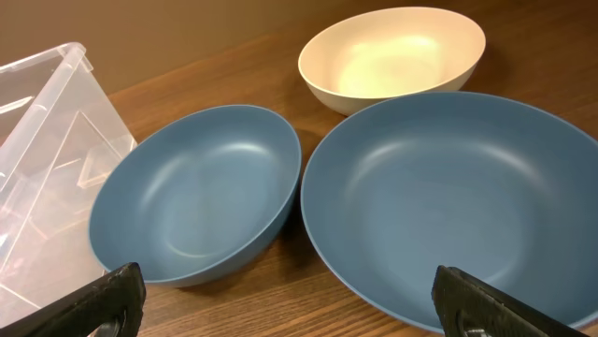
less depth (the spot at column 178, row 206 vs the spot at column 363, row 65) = spot at column 178, row 206
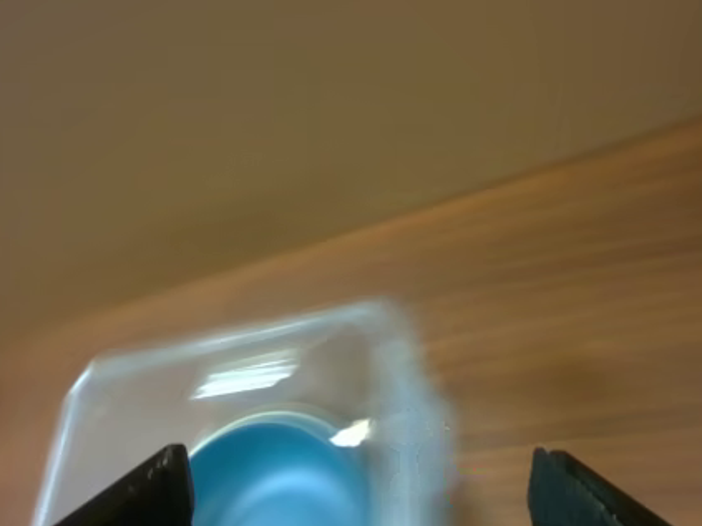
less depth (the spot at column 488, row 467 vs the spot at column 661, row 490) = spot at column 661, row 490
